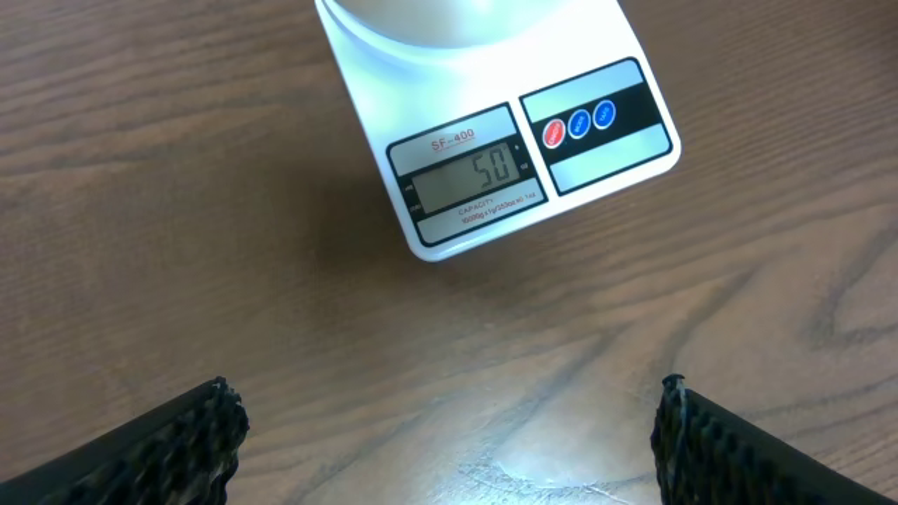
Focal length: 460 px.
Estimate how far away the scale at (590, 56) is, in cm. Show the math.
Actual span: about 15.2 cm
Opposite edges: (366, 135), (631, 32)
Span in the image = sqrt((631 - 366)^2 + (135 - 32)^2) = 284 px
Distance = focal length * actual span / span in the image = 460 * 15.2 / 284 = 24.6 cm
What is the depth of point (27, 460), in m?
0.21
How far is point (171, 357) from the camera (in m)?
0.22
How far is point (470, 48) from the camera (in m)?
0.22
